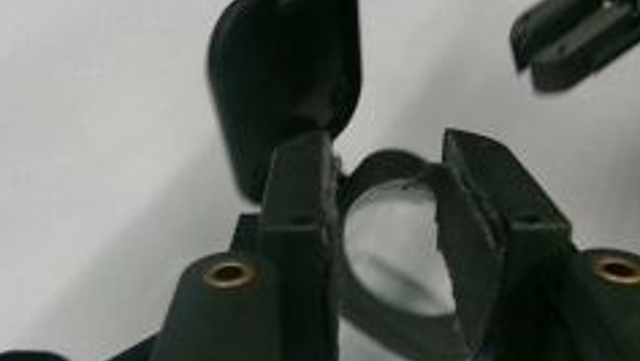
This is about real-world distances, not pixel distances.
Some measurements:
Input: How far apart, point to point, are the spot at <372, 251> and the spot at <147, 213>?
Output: 118 mm
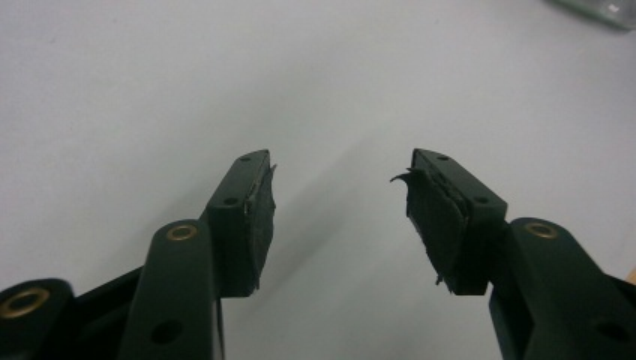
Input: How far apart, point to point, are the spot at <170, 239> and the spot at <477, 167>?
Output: 154 mm
